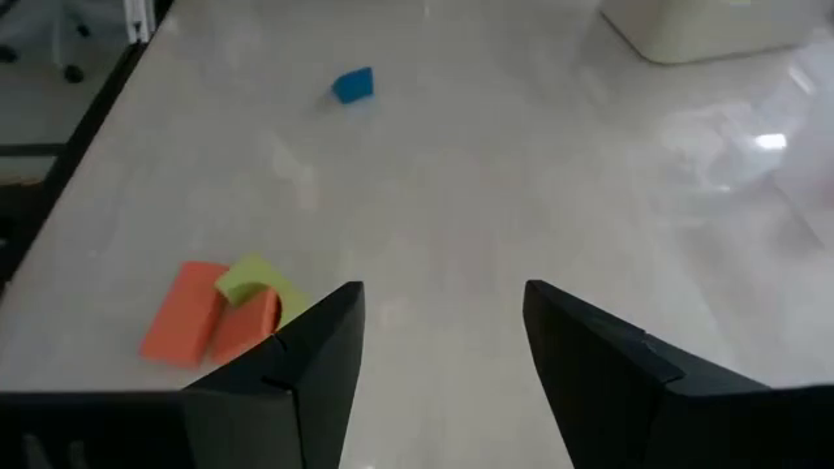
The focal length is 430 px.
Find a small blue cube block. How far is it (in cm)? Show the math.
Position in the image: (355, 84)
Edges: (333, 92), (372, 80)
Span in pixels = sqrt((372 - 333)**2 + (92 - 80)**2) = 41 px
Real span ~ 3.5 cm
Distance = focal length * real span / span in pixels = 430 * 3.5 / 41 = 36.7 cm
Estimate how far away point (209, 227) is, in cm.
29.6
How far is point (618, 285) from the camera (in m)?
0.27
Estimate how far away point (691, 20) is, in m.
0.35
